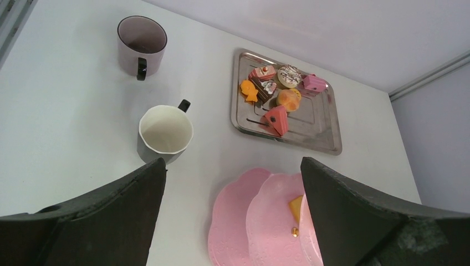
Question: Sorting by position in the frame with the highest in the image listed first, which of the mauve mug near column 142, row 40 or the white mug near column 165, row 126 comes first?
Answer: The mauve mug

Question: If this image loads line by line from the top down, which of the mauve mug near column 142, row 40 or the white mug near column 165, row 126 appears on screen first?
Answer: The mauve mug

